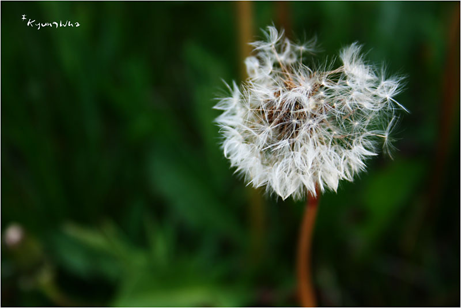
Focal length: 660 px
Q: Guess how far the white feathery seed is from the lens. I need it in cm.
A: 13.9
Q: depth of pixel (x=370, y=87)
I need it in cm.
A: 14.4
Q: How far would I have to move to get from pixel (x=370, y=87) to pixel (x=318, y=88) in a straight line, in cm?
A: 1.2
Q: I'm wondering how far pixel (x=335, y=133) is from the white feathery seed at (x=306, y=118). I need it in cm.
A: 0.7
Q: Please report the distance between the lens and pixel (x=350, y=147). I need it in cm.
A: 14.1
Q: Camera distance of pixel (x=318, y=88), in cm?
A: 14.2
